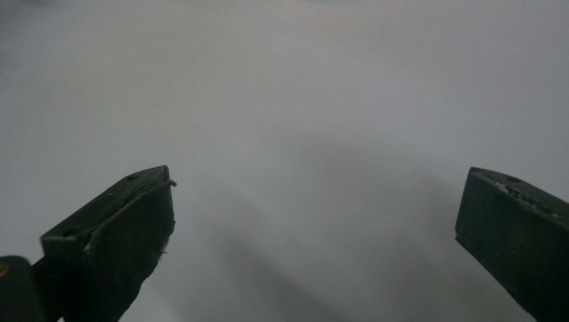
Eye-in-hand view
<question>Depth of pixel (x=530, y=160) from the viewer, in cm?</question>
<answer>It's 12.1 cm away.</answer>
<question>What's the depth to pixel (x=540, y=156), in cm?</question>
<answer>Depth: 12.1 cm.</answer>
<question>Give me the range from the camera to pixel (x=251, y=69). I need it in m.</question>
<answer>It's about 0.190 m away.</answer>
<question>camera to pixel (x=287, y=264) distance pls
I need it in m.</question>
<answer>Maybe 0.118 m.</answer>
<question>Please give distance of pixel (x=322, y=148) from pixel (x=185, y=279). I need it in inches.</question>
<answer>The distance is about 3.4 in.</answer>
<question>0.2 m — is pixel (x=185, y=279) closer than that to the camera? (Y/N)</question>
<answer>Y.</answer>
